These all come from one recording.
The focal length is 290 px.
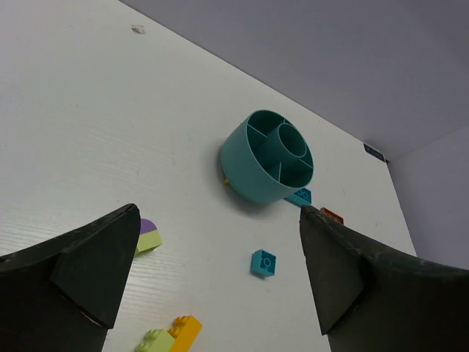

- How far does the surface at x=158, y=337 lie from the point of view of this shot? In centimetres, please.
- 30.7 centimetres.
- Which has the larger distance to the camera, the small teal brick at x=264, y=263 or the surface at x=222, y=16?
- The surface at x=222, y=16.
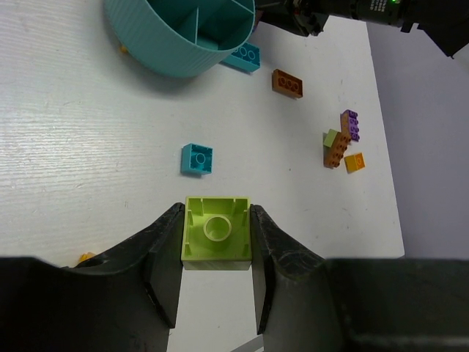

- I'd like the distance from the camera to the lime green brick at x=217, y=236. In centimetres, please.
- 14.4 centimetres.
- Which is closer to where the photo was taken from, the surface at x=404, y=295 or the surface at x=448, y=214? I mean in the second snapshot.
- The surface at x=404, y=295.
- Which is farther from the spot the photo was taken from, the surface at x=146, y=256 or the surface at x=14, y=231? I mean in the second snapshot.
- The surface at x=14, y=231.
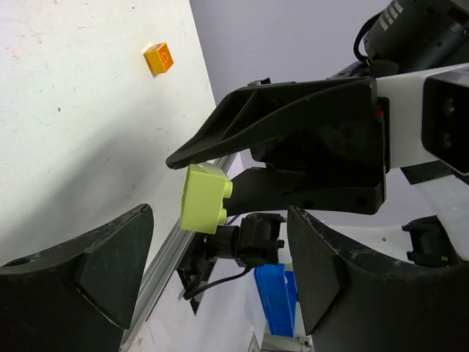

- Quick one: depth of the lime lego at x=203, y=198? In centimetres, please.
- 15.1 centimetres.
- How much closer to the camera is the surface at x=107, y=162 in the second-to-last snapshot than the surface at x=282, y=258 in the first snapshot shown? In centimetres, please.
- 19.6 centimetres.
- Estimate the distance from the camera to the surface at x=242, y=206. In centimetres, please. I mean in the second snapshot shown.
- 14.9 centimetres.
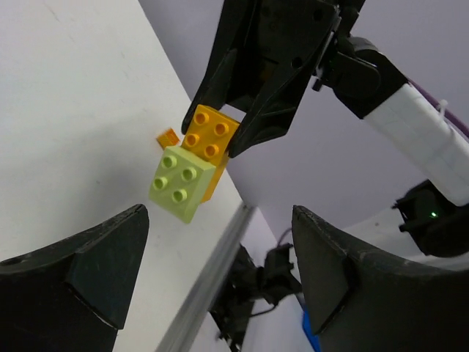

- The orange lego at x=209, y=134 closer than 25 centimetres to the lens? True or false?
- True.
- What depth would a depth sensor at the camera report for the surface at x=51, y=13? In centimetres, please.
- 41.4 centimetres.
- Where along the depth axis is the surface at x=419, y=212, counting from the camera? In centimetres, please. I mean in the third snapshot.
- 66.8 centimetres.
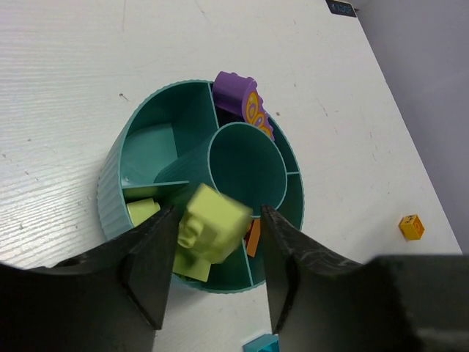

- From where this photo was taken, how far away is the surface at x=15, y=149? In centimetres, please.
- 21.4 centimetres.
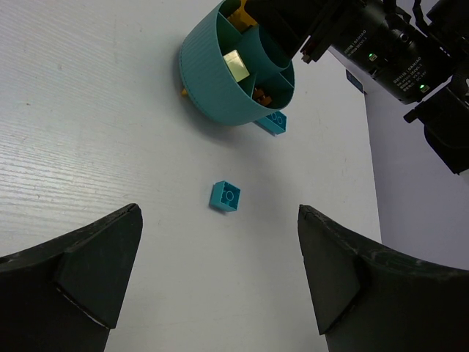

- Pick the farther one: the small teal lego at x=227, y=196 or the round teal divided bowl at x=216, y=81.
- The small teal lego.
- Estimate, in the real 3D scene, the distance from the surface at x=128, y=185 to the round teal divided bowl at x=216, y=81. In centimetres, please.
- 15.3 centimetres.
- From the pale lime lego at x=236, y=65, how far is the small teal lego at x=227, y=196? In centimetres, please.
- 16.7 centimetres.
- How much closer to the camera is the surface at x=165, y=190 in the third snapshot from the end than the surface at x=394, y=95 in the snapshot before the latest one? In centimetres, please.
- 47.9 centimetres.
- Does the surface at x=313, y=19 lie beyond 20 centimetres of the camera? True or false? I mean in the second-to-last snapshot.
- True.
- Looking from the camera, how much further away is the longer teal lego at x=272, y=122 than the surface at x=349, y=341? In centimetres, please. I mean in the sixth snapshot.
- 39.3 centimetres.
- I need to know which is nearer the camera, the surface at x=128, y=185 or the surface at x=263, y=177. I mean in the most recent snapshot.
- The surface at x=128, y=185.
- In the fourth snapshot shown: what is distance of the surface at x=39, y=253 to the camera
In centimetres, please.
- 8.4 centimetres.
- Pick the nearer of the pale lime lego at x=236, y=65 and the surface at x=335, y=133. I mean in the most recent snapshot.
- The pale lime lego at x=236, y=65.
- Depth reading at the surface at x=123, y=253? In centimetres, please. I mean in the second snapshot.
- 8.4 centimetres.
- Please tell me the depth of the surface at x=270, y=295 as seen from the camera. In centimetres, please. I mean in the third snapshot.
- 90.0 centimetres.
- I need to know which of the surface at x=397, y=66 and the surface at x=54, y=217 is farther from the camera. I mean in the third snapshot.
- The surface at x=54, y=217.
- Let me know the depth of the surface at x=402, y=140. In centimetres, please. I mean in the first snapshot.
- 89.7 centimetres.
